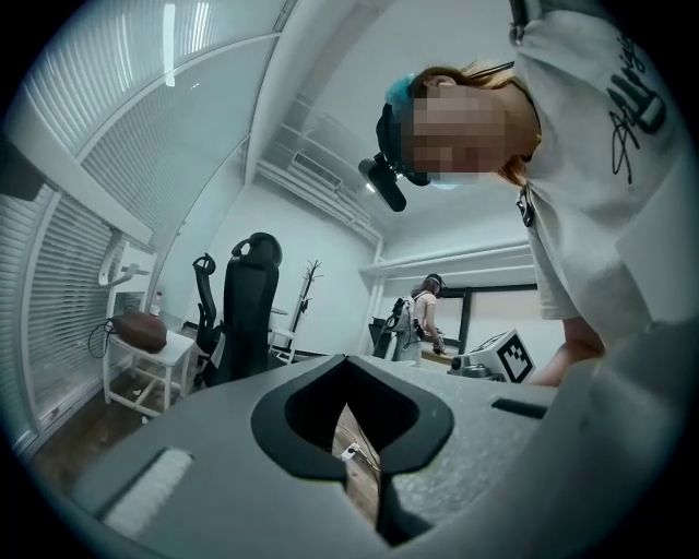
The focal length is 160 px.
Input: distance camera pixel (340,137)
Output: 2.174 m
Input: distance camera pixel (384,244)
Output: 3.867 m
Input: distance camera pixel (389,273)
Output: 3.397 m
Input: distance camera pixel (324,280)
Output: 3.150 m
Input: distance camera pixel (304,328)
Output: 2.776 m
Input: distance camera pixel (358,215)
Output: 3.248 m
